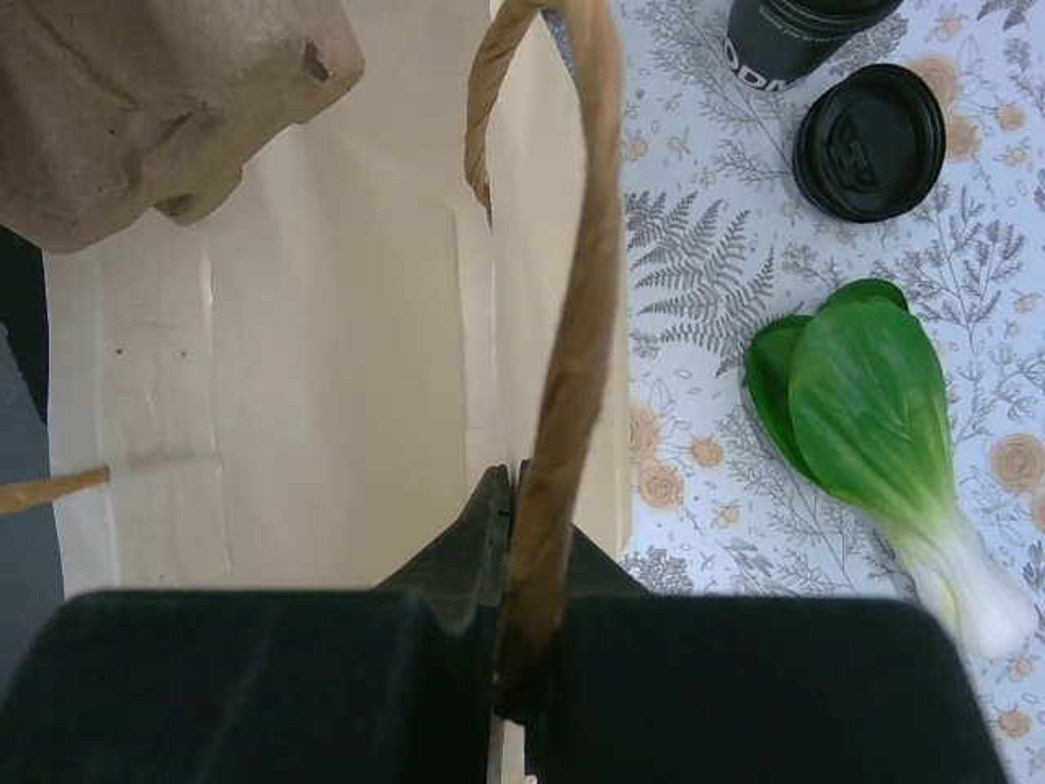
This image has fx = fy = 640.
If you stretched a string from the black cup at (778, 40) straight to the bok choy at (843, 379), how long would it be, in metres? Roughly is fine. A straight line from the black cup at (778, 40) to the bok choy at (843, 379) would be 0.20 m long.
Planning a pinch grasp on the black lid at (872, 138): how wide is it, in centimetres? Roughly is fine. To fit around the black lid at (872, 138), the fingers should spread 10 cm.
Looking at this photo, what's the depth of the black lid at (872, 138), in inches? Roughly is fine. Looking through the camera, the black lid at (872, 138) is about 16 in away.
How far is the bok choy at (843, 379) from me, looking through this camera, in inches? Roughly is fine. The distance between the lens and the bok choy at (843, 379) is 14 in.
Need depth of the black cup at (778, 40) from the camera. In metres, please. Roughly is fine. The depth of the black cup at (778, 40) is 0.36 m.
